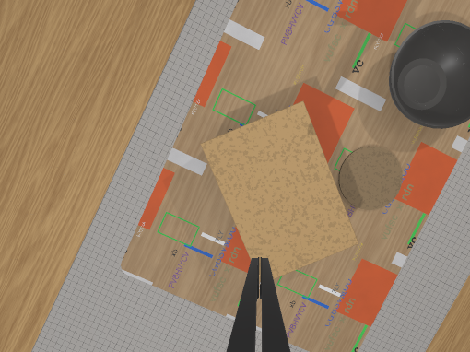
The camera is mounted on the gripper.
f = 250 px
The sideways correction needed to align the end effector with the box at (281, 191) is 24 mm right.
To center on the coaster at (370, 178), the arm must translate right.
To be level with the coaster, the gripper must still advance 198 mm.
Getting the TCP in line with the bowl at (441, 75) takes 248 mm right and 183 mm up.
From where the picture was taken, the bowl is about 349 mm away.
The side offset from the fingertips to the spot at (83, 257) works out to 248 mm left.
Relative to where the gripper currently aims, the spot at (319, 187) lies 68 mm right and 35 mm up.
